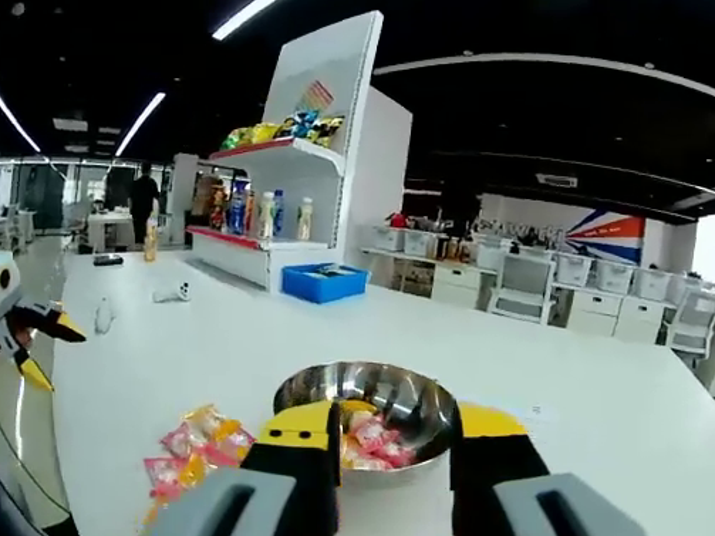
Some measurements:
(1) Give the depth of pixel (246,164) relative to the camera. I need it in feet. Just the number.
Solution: 4.3
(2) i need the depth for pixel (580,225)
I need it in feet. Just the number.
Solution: 17.1
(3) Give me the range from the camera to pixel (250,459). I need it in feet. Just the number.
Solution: 0.2
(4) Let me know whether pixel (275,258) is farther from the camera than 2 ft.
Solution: Yes
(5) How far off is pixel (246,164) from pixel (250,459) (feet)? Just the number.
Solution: 4.8
